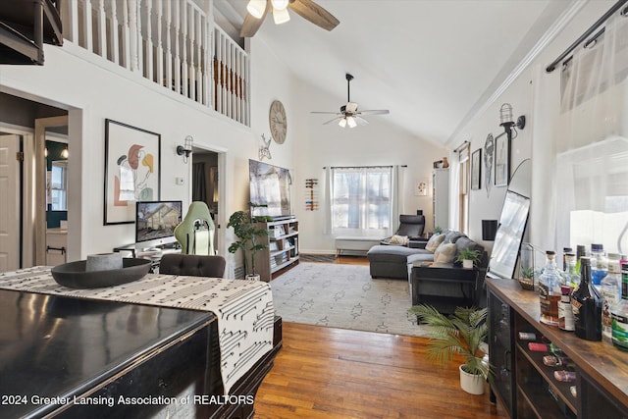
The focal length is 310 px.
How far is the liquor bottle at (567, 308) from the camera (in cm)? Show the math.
Edges: (565, 285), (566, 330)
Real span ~ 17.7 cm
Apparent span = sqrt((566 - 565)**2 + (330 - 285)**2) = 45 px
Depth = focal length * real span / apparent span = 310 * 17.7 / 45 = 121.9 cm
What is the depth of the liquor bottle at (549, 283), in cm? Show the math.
Edges: (549, 250), (549, 325)
Real span ~ 31.3 cm
Apparent span = 325 - 250 = 75 px
Depth = focal length * real span / apparent span = 310 * 31.3 / 75 = 129.4 cm
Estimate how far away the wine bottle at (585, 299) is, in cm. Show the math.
Edges: (587, 258), (587, 340)
Real span ~ 29.7 cm
Apparent span = 340 - 258 = 82 px
Depth = focal length * real span / apparent span = 310 * 29.7 / 82 = 112.3 cm
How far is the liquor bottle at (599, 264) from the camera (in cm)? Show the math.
Edges: (597, 243), (599, 285)
Real span ~ 16.4 cm
Apparent span = sqrt((599 - 597)**2 + (285 - 243)**2) = 42 px
Depth = focal length * real span / apparent span = 310 * 16.4 / 42 = 121.0 cm
